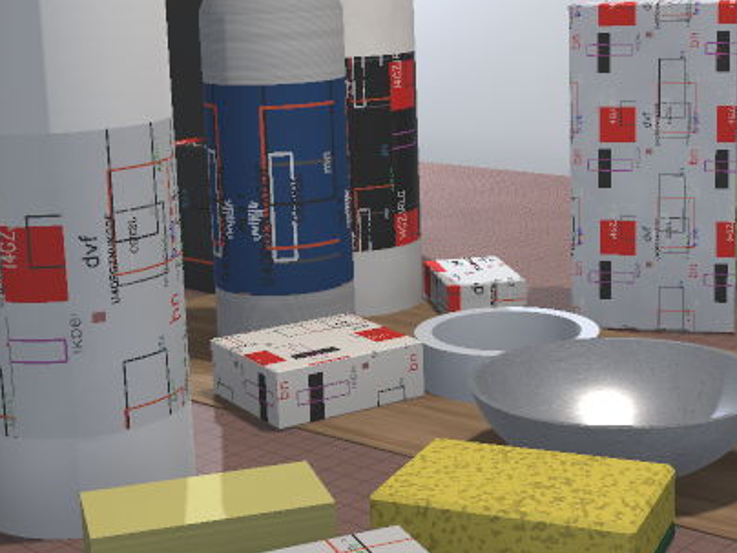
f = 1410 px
* **the bowl @ column 622, row 398 distance to camera:** 63.5 cm.
* **depth order the surface at column 575, row 219 vs the bottle @ column 55, row 139 - farther:** The surface at column 575, row 219.
* **the surface at column 194, row 219 minus the surface at column 123, row 207 depth:** 39.1 cm.
